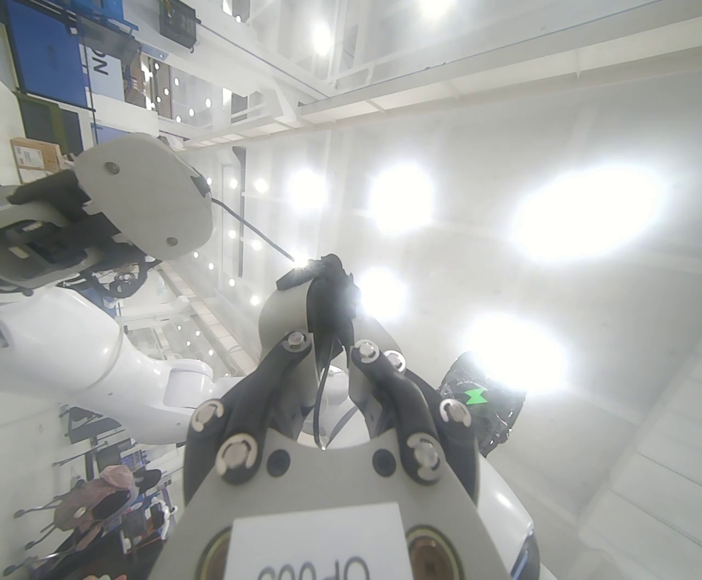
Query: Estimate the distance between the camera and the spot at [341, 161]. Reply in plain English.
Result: About 4.97 m from the camera.
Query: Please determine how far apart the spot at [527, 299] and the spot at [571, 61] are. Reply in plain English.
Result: The distance is about 3.11 m.
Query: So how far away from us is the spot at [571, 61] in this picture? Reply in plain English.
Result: Looks like 3.08 m.
